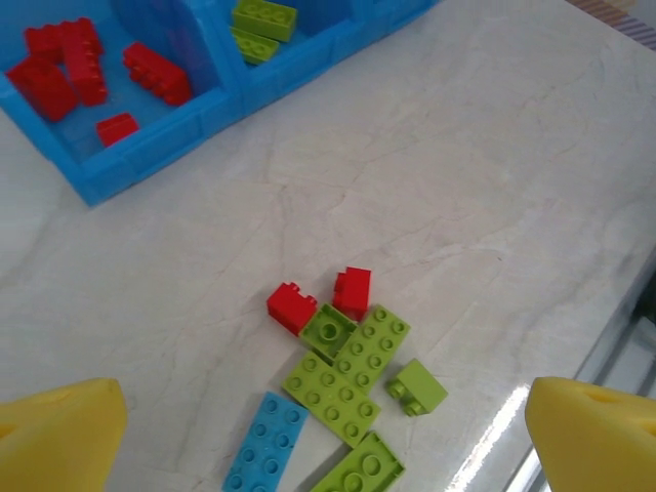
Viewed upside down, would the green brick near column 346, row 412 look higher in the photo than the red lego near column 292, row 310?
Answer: Yes.
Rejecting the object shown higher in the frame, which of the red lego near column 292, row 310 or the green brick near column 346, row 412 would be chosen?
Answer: The green brick.
